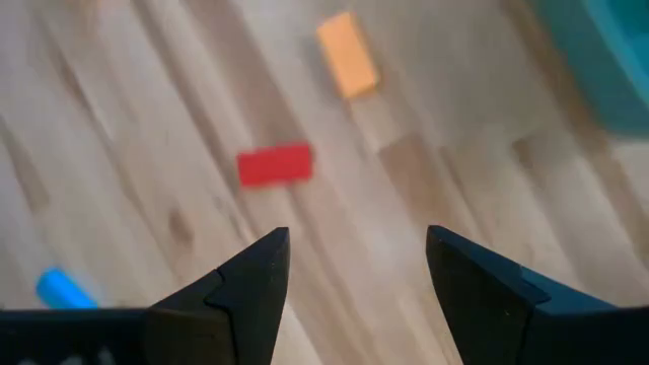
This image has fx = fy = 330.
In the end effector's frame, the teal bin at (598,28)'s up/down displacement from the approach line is 7.2 cm up.
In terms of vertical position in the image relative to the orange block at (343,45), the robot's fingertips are further down.
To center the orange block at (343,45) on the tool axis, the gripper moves 0.2 cm left and 6.7 cm up.
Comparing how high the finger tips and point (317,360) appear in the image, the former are higher.
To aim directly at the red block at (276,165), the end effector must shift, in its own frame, down.
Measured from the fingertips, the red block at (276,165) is 19.1 cm away.
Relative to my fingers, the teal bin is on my right.
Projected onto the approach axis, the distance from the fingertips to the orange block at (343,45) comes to 18.0 cm.
